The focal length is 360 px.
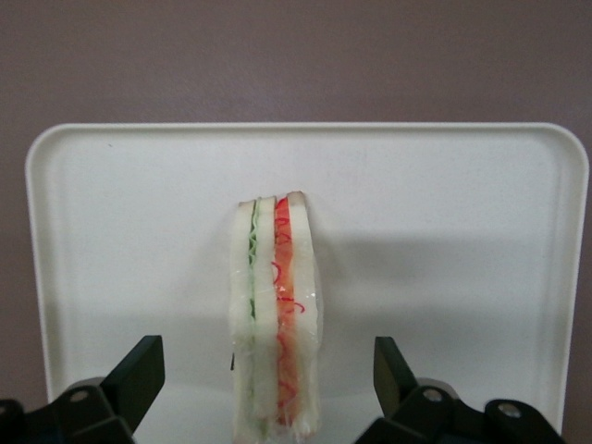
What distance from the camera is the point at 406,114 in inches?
9.56

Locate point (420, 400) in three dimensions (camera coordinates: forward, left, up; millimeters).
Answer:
(102, -35, -50)

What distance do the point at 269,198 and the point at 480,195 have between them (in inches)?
5.72

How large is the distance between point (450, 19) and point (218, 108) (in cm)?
16.5

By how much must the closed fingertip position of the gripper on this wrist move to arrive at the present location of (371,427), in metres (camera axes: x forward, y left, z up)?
(-0.079, -0.029, 0.005)

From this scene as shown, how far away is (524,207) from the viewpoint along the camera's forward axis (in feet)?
0.81

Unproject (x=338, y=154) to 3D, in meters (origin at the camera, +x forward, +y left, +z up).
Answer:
(0.246, -0.027, 0.049)

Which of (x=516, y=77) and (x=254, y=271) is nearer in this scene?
(x=254, y=271)

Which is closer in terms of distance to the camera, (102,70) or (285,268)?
(285,268)

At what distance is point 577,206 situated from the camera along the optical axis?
9.57 inches

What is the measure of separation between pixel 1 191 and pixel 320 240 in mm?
234

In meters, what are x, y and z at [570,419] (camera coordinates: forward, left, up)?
(0.266, -0.202, -0.143)

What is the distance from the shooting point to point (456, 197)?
24.7 cm

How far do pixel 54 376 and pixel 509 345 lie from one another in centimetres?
33.7

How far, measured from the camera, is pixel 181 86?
245mm

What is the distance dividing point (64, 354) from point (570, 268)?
37.3 cm

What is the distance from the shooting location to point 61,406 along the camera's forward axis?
0.327 feet

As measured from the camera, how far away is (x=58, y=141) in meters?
0.25

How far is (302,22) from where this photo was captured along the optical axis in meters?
0.24

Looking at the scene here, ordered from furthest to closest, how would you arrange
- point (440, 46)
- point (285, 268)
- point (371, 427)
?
point (440, 46) > point (285, 268) > point (371, 427)

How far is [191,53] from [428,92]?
162mm

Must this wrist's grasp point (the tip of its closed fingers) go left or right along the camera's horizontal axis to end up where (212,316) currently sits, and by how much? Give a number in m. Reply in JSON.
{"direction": "left", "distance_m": 0.051}

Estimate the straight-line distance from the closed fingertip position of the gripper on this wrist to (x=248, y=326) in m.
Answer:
0.03

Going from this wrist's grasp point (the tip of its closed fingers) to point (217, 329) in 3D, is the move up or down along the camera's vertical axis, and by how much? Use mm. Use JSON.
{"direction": "down", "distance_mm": 24}

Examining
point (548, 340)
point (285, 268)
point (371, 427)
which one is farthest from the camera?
point (548, 340)

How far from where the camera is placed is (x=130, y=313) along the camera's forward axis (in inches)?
10.45

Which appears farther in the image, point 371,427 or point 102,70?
point 102,70
